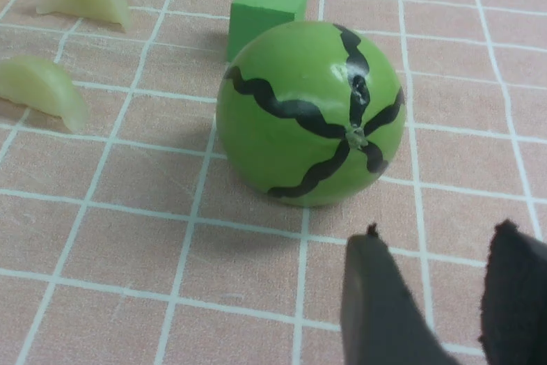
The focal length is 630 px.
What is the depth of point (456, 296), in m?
0.25
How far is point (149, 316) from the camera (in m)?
0.24
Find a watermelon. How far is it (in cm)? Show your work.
Pixel: (312, 109)
Edges: (216, 113), (405, 113)
Apparent span = 405 - 216 = 189 px
True span ~ 7.6 cm
Depth = focal length * true span / apparent span = 630 * 7.6 / 189 = 25.3 cm
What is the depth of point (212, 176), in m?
0.30
